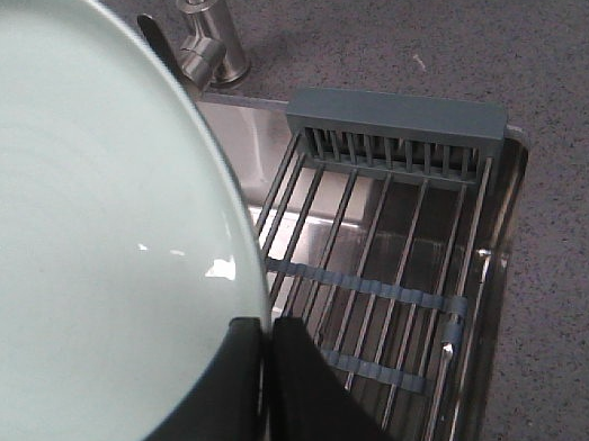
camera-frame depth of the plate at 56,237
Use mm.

158

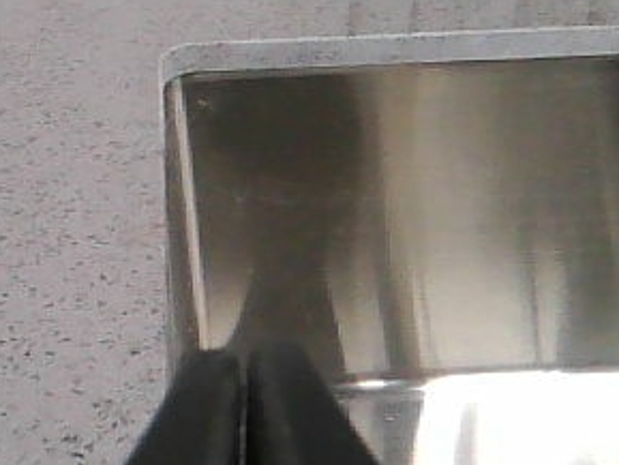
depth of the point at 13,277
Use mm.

315

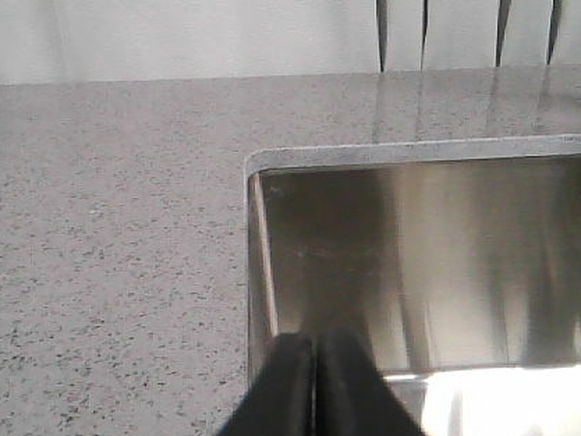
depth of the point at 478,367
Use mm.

556

